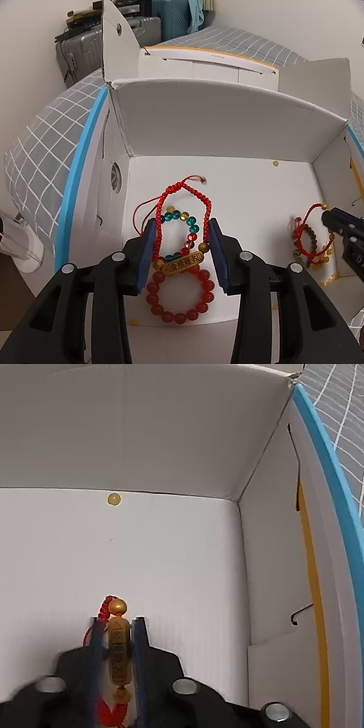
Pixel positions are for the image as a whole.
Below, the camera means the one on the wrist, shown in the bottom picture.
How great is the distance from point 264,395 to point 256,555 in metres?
0.10

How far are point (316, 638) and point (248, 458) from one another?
0.413 feet

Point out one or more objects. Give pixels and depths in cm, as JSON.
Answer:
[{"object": "gold plaque", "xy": [119, 651], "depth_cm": 11.2}, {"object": "loose yellow bead", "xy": [114, 500], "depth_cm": 22.1}]

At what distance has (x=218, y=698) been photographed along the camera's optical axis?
0.244 feet

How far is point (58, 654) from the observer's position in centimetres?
16.6

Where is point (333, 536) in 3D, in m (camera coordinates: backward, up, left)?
(-0.113, 0.004, -0.063)

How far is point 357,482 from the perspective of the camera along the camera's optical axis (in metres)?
0.30

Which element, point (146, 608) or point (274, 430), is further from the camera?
point (146, 608)

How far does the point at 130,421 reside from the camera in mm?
166

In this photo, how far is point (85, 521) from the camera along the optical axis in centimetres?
21.0

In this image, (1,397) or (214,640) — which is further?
(214,640)

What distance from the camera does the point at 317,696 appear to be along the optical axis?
0.353 ft

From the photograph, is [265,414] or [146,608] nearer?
[265,414]

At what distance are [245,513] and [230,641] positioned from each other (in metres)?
0.09

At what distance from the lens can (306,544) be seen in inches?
5.30

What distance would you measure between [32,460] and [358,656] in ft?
0.71

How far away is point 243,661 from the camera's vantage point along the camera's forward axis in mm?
187

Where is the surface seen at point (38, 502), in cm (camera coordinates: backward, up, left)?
(-21.0, 3.4, 10.9)
